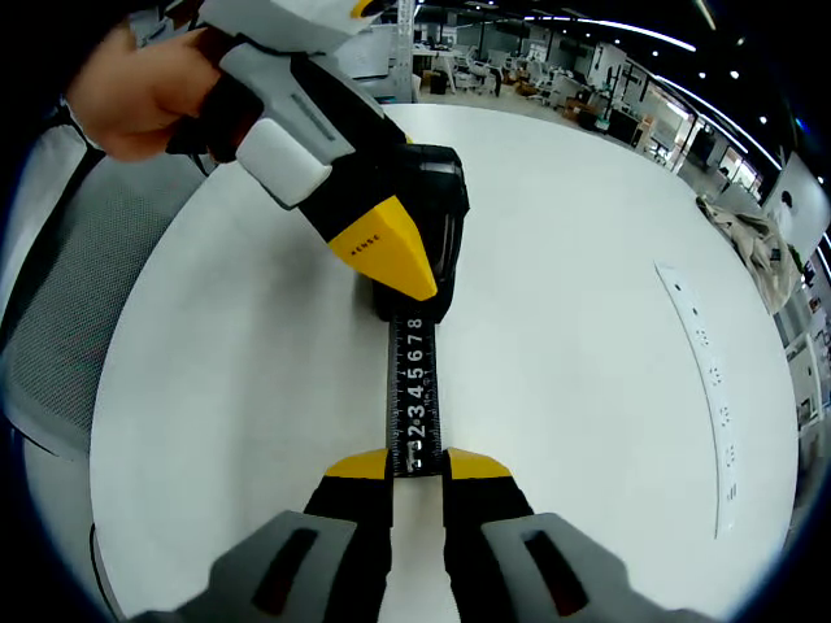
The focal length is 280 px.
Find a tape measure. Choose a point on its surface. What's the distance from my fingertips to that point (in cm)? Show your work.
Where the fingertips would meet: pixel (428, 445), depth: about 12.5 cm
Tape measure: pixel (413, 427), depth: about 11.7 cm
Ahead = object depth - fingertip depth = 11.7 - 12.5 = -0.8 cm
Right of the fingertips: about -0.7 cm
Down from the fingertips: about -1.3 cm
Total distance = sqrt(ahead^2 + right^2 + down^2) = sqrt((-0.8)^2 + (-0.7)^2 + (-1.3)^2) = 1.7 cm
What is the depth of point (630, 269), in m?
0.206
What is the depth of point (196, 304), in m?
0.167
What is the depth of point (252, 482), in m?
0.110
